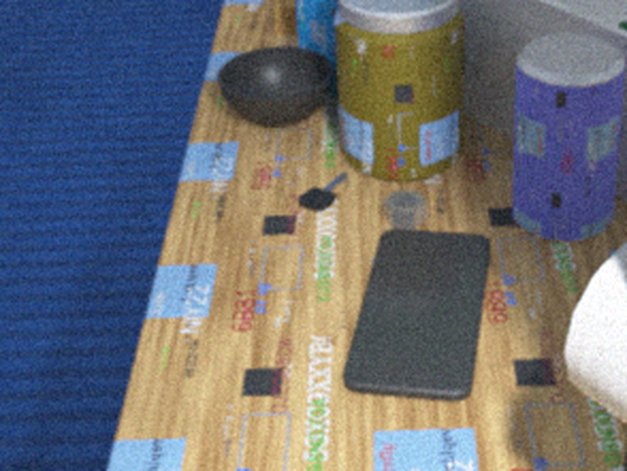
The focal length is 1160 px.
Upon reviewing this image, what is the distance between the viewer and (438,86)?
0.773 metres

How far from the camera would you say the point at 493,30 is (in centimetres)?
82.2

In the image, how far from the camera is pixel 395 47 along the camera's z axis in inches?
29.50

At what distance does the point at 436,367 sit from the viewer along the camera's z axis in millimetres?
649

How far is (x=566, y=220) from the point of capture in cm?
73.1

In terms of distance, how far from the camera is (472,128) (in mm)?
871

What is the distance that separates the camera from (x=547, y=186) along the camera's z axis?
2.367 feet

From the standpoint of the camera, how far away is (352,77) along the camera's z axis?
77.9cm

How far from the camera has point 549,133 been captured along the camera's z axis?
69.9 cm
